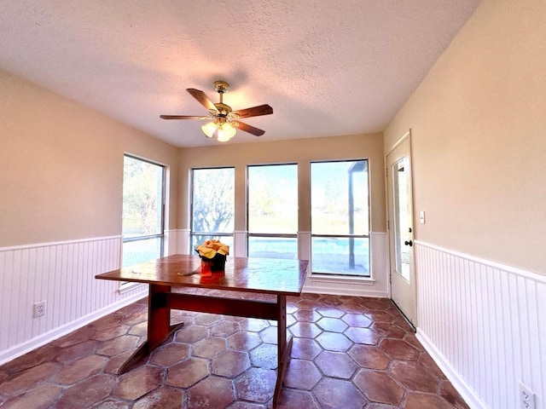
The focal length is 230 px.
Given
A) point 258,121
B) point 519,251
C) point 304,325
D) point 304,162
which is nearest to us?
point 519,251

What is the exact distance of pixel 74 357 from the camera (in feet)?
6.56

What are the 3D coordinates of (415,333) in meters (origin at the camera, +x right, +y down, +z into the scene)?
(1.49, 1.34, 2.35)

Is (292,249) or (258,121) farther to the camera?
(292,249)

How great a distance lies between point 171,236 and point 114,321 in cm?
165

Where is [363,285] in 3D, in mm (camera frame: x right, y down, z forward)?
(1391, 1234, 3463)

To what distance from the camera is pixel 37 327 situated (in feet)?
7.13

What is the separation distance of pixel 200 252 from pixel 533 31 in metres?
2.28

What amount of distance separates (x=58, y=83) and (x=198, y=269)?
2.25m

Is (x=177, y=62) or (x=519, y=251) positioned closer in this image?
(x=519, y=251)

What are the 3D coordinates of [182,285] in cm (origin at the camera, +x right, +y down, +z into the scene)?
(-62, 55, 155)

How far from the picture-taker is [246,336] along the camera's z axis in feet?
7.73

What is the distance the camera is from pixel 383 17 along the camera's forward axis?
57.1 inches

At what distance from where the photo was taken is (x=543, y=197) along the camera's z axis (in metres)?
1.02

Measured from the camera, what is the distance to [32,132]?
7.14ft

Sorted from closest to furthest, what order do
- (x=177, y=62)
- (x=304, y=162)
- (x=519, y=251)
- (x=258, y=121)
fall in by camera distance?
(x=519, y=251) < (x=177, y=62) < (x=258, y=121) < (x=304, y=162)

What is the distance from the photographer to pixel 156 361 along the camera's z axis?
6.41 feet

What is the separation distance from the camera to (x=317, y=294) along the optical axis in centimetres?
354

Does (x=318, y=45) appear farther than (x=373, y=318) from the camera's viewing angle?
No

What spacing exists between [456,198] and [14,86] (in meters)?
3.85

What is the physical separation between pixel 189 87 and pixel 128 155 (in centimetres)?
171

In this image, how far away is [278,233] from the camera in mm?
3879

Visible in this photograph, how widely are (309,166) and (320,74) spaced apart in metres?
1.80
